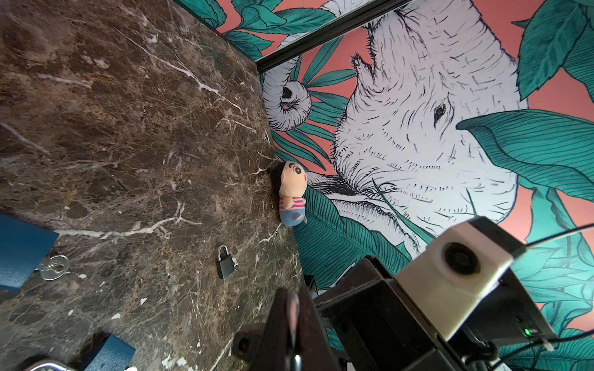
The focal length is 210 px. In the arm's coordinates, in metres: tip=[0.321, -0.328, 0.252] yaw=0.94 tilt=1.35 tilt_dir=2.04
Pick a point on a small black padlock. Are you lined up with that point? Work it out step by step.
Small black padlock: pixel (225, 264)
Going straight down, the gripper lands at: (38, 314)
Error right in the picture ≈ 0.203 m
Error up in the picture ≈ 0.078 m
Picture right, in the arm's axes = (cos(yaw), sin(yaw)) = (cos(0.94), sin(0.94)) = (0.590, 0.808)
Picture up, in the arm's axes = (-sin(yaw), cos(yaw)) = (-0.808, 0.590)
Move = error right × picture right + error up × picture up = 0.203 × (0.590, 0.808) + 0.078 × (-0.808, 0.590) = (0.057, 0.210) m
Goal = tip + move = (0.321, -0.328) + (0.057, 0.210) = (0.378, -0.118) m
Length of the move = √(0.057² + 0.210²) = 0.218 m
Lined up (within 0.02 m)? 0.218 ≥ 0.02, so no
